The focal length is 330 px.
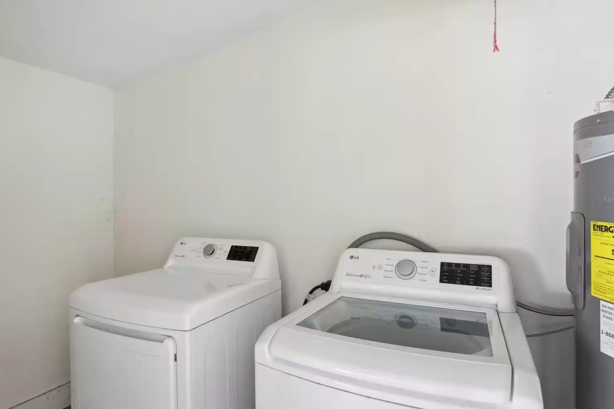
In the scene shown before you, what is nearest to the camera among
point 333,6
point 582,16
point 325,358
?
point 325,358

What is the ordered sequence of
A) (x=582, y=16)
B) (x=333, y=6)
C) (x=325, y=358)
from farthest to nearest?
(x=333, y=6)
(x=582, y=16)
(x=325, y=358)

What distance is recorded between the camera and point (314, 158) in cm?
148

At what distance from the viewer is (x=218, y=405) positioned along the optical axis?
3.63 ft

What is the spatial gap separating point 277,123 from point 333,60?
38 cm

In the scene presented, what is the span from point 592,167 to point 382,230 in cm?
74

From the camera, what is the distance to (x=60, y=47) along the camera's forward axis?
1656mm

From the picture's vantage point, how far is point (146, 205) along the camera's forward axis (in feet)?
6.69

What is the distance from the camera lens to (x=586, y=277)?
0.72m

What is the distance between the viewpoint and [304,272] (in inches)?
59.7

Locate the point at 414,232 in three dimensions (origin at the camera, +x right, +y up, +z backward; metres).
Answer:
(0.42, -0.11, -1.29)

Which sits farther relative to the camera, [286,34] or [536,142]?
[286,34]

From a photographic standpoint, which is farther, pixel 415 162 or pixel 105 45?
pixel 105 45

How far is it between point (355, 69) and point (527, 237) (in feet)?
3.05

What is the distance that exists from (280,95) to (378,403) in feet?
4.33

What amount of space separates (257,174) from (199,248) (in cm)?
46

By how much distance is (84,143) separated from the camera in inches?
80.6

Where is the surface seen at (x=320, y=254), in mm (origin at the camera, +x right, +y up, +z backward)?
(59, -221, -1478)

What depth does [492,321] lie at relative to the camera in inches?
35.7

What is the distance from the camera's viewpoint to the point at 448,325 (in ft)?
3.09

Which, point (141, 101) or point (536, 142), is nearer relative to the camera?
point (536, 142)

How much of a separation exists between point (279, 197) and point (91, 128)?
1.40m

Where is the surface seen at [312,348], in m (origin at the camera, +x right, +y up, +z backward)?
(0.01, -0.33, -0.77)
